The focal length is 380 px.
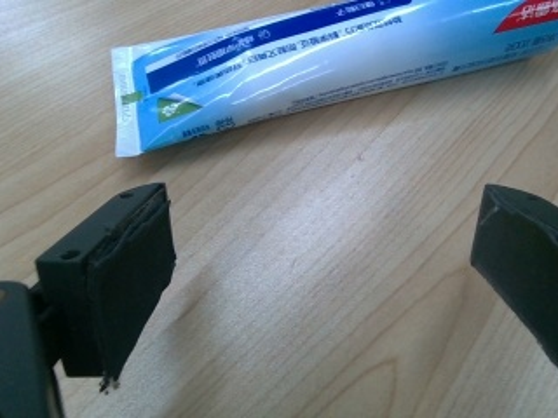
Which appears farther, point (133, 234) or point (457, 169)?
point (457, 169)

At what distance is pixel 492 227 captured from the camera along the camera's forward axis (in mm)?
88

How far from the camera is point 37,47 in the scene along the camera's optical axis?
17.4 cm

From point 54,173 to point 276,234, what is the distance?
3.34 inches

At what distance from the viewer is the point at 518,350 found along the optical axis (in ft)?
0.367

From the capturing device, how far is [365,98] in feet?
0.527

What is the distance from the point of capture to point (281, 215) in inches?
5.29

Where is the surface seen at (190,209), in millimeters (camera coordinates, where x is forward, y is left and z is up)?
(135, 31, 0)

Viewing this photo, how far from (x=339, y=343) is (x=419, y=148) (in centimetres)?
8.3

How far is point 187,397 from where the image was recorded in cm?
10.8

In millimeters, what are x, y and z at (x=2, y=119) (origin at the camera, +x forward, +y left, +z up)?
(155, 109, 35)

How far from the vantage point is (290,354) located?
113mm

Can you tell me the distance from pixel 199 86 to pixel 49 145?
0.062 meters

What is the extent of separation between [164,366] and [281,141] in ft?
0.291

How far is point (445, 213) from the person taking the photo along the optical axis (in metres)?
0.135

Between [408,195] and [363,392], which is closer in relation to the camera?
[363,392]

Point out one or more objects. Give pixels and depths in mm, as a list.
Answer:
- tube [340, 60]: 138 mm

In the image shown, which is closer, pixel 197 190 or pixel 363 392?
pixel 363 392
